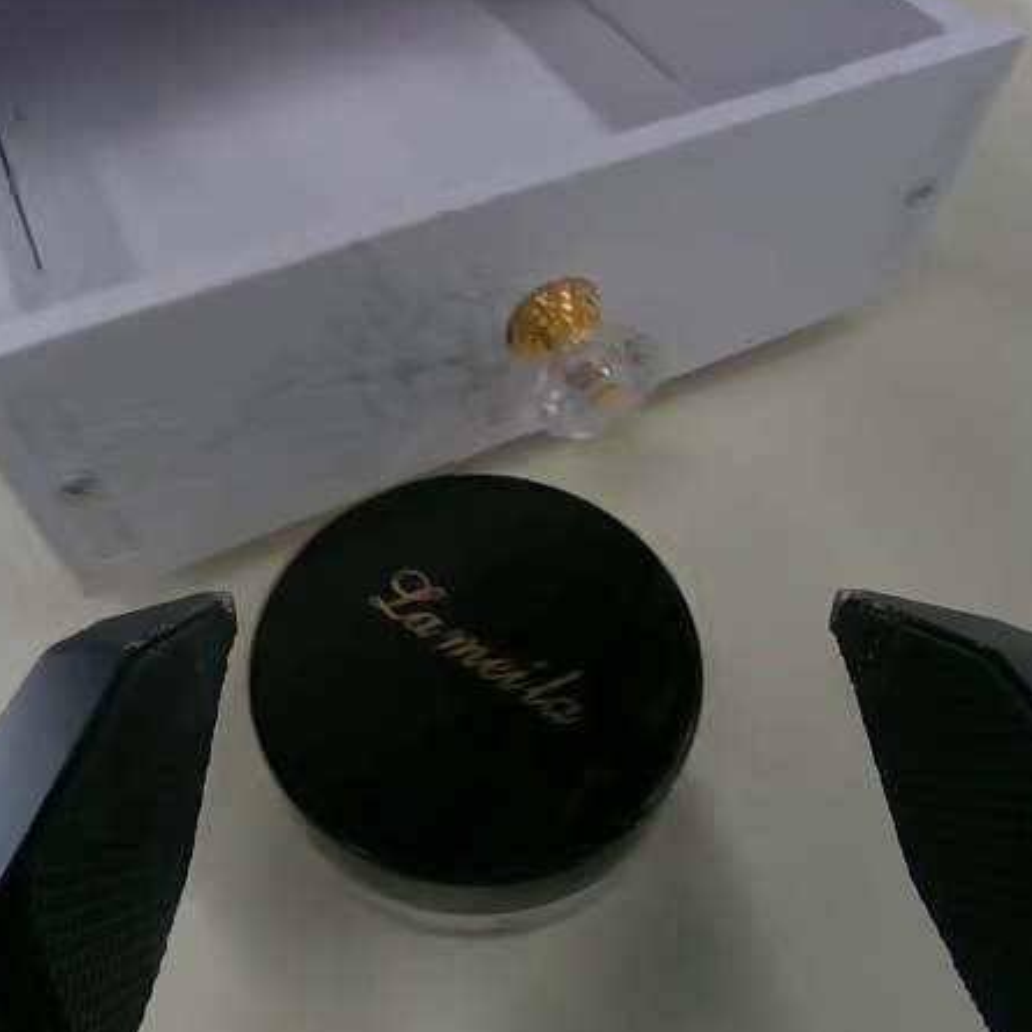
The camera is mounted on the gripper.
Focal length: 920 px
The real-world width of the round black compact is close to 5 cm.
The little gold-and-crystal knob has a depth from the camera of 13 cm.
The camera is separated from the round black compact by 10 cm.
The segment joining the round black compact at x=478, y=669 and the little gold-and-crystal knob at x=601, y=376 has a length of 5 cm.
